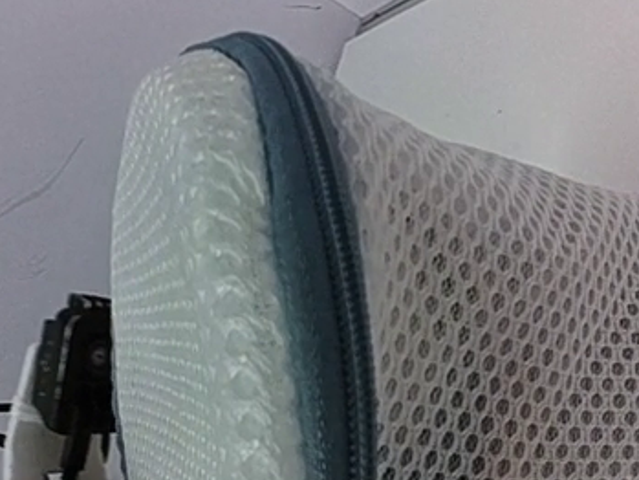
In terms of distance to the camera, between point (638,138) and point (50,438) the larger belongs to point (638,138).
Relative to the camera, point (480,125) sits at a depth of 50 centimetres.
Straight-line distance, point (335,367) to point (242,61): 4 centimetres.
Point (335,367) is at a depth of 6 centimetres.
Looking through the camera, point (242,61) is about 8 centimetres away.
